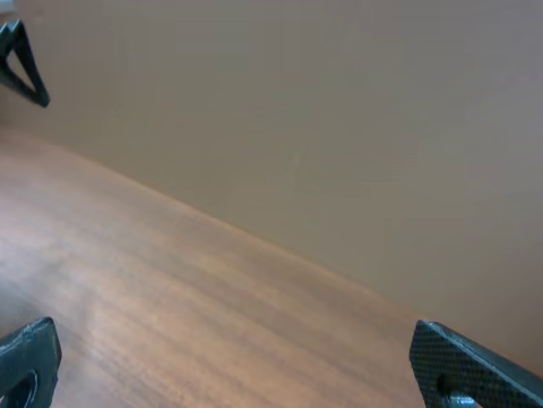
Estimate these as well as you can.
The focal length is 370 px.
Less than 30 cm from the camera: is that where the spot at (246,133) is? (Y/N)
N.

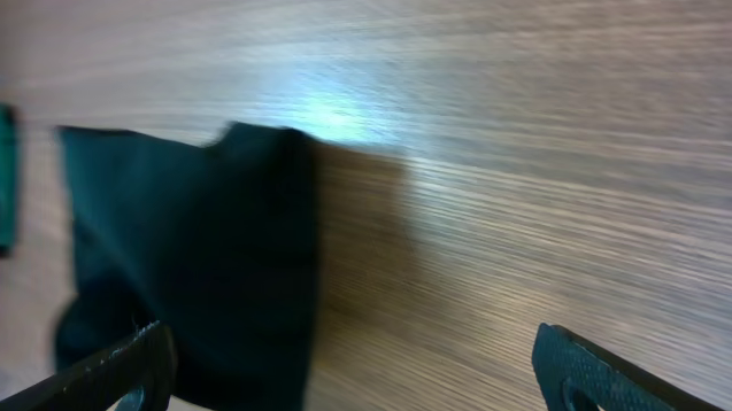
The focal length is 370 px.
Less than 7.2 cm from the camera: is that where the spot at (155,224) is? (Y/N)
N.

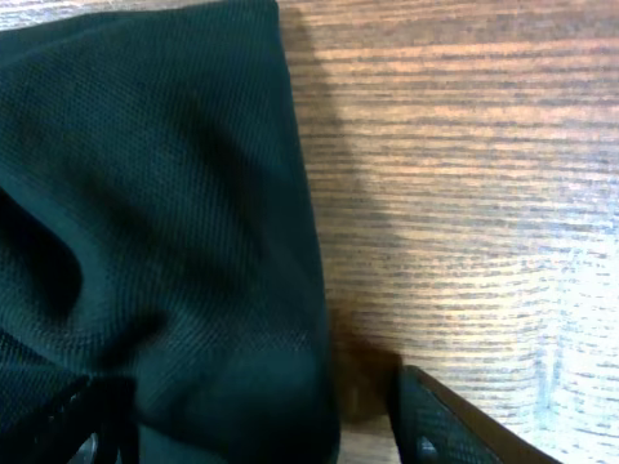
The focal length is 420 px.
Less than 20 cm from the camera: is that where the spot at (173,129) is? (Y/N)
Y.

